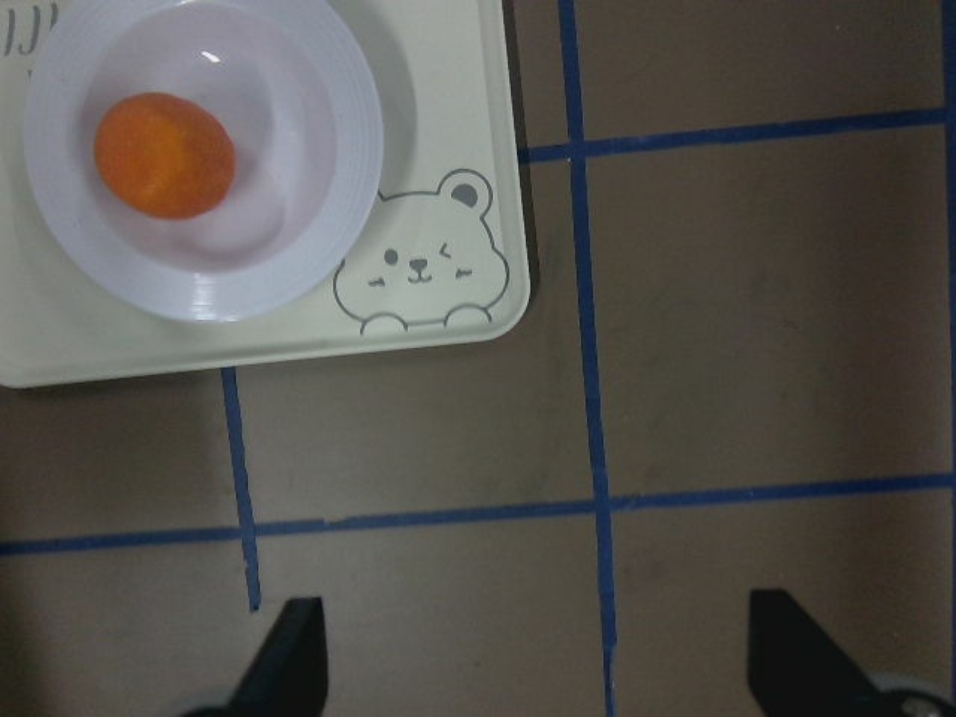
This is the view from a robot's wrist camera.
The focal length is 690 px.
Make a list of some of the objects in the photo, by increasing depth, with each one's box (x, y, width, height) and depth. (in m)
1. orange fruit: [94, 93, 141, 127]; 0.391 m
2. white bowl: [24, 0, 358, 321]; 0.445 m
3. white bear tray: [0, 0, 530, 387]; 0.454 m

